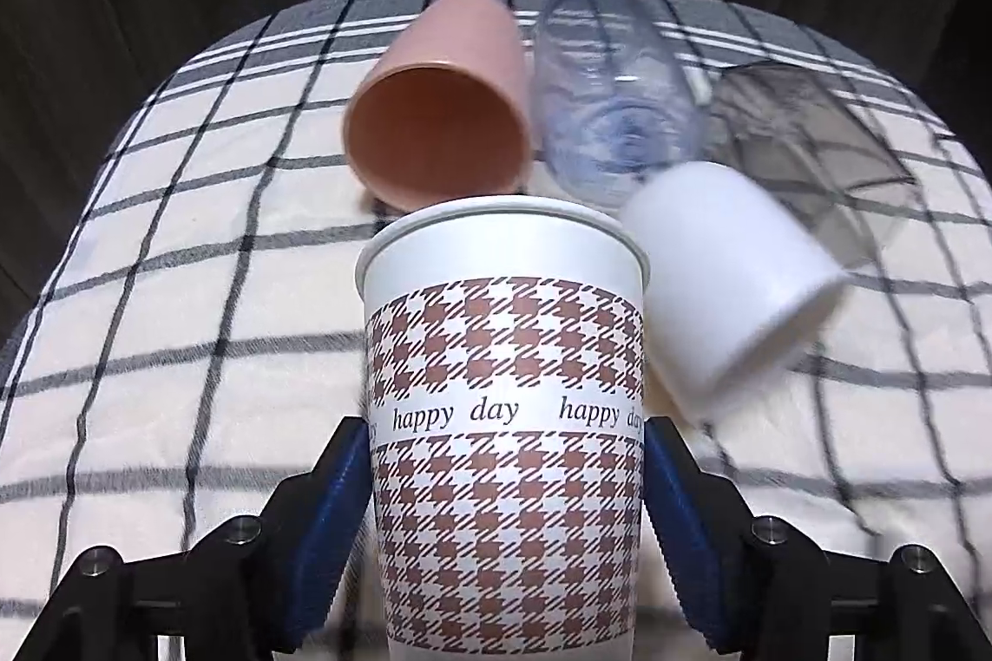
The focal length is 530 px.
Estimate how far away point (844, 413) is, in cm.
17.0
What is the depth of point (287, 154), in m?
0.249
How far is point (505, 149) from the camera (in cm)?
20.6
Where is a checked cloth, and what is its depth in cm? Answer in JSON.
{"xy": [121, 355], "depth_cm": 17.8}
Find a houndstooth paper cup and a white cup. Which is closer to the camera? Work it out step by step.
Houndstooth paper cup: at (506, 441), depth ≈ 8.6 cm
White cup: at (729, 275), depth ≈ 13.3 cm
Compare the depths: 8.6 < 13.3
Closer to the camera: houndstooth paper cup
